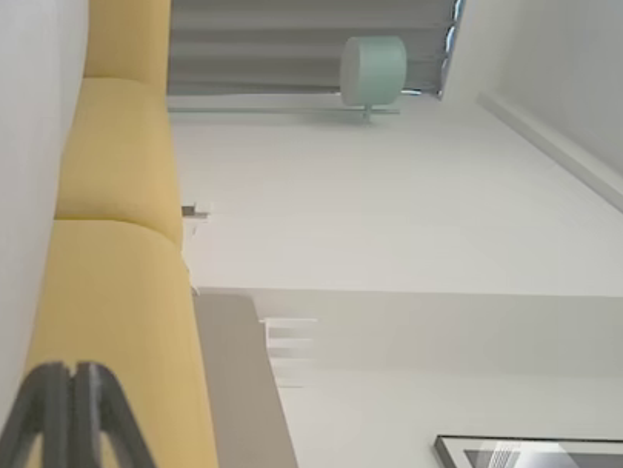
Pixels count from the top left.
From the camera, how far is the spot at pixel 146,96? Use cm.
269.2 cm
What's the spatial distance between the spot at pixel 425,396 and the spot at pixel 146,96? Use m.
1.358 m
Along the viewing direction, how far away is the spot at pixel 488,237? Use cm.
272.7 cm
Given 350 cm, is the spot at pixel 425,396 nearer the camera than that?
yes
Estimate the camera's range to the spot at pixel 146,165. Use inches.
82.0 in
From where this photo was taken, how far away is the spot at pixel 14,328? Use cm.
90.0 cm
